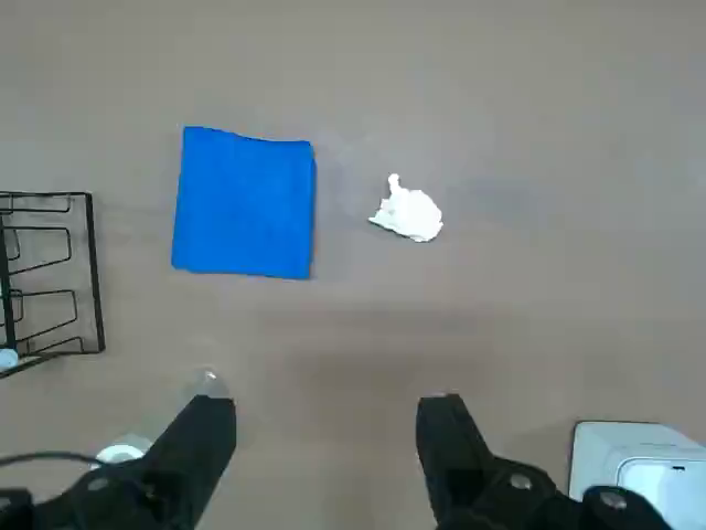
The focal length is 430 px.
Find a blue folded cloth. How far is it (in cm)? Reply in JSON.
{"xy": [245, 200], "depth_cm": 56.3}
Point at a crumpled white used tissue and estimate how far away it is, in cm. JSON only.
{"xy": [408, 214], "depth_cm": 57.2}
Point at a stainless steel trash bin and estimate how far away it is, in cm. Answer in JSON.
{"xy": [638, 458], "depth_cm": 50.4}
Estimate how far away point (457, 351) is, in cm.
61.0
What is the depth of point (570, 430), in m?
0.621
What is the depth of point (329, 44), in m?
0.571
